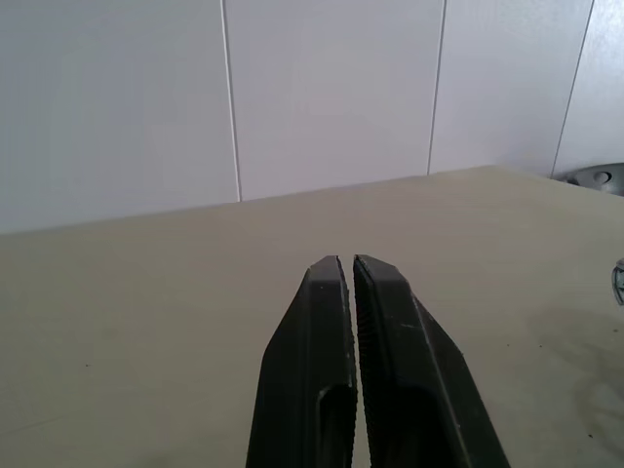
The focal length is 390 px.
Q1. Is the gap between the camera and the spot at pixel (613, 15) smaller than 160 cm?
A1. yes

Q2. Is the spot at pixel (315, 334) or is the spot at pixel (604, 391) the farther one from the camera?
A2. the spot at pixel (604, 391)

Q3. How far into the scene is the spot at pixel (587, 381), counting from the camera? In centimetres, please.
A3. about 25.6 cm

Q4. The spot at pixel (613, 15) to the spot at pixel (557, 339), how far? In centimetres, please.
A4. about 94.4 cm

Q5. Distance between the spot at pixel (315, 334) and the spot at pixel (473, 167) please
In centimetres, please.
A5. about 89.8 cm

